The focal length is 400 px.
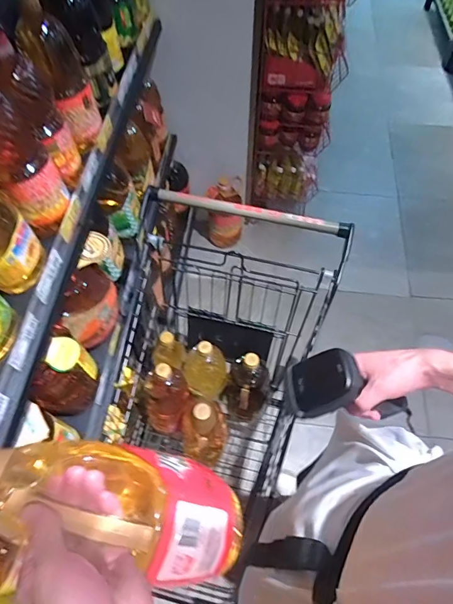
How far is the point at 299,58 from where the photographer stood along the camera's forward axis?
4.067 feet

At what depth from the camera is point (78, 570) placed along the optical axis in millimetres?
259

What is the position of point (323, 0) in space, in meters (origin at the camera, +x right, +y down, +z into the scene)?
(0.271, -0.845, 1.111)

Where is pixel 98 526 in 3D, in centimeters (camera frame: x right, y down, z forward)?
(-9.9, 17.3, 30.4)

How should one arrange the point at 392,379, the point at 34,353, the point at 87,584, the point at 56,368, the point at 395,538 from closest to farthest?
the point at 87,584, the point at 395,538, the point at 392,379, the point at 34,353, the point at 56,368

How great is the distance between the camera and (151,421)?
1.03 meters

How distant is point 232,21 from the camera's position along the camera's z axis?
3.875 feet

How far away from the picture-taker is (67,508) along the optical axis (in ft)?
1.00

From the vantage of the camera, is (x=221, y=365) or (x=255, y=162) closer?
(x=221, y=365)

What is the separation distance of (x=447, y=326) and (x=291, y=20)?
1239 mm

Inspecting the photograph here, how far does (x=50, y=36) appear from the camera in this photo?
69.1 centimetres

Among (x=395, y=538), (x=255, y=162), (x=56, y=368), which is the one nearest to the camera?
(x=395, y=538)

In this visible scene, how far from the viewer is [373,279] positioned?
1691 mm

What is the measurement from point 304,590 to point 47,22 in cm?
90.3

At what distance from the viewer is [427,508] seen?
28.8 centimetres

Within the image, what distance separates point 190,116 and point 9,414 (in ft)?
4.16

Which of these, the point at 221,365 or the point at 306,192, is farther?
the point at 306,192

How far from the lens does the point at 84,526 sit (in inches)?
11.90

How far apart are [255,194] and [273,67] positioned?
1.730 ft

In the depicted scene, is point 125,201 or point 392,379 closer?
point 392,379

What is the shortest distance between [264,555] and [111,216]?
35.20 inches

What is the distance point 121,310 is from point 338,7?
1061mm

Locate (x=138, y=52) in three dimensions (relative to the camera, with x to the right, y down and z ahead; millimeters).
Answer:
(-229, -646, 1024)
